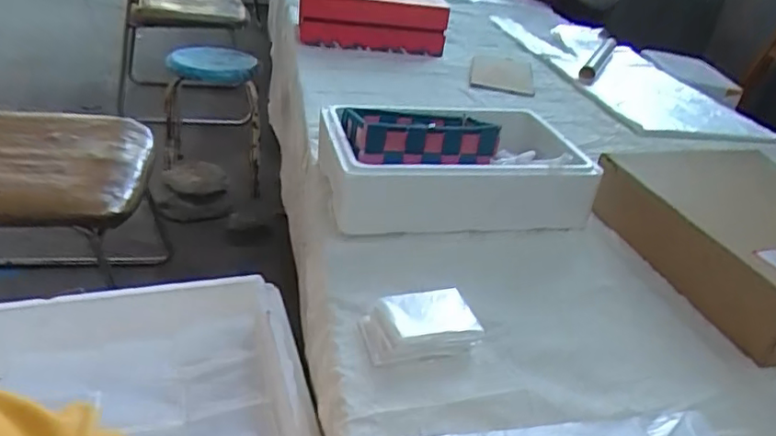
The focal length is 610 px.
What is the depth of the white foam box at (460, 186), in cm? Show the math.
Endpoints: (321, 169), (601, 169)
True size ≈ 36.1 cm
Apparent size = 601 − 321 = 280 px
Depth = focal length × true size ÷ apparent size = 610 × 36.1 ÷ 280 = 78.6 cm
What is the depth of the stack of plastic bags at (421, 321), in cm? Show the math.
Endpoints: (362, 335), (478, 319)
True size ≈ 11.0 cm
Apparent size = √((478 − 362)² + (335 − 319)²) = 117 px
Depth = focal length × true size ÷ apparent size = 610 × 11.0 ÷ 117 = 57.4 cm
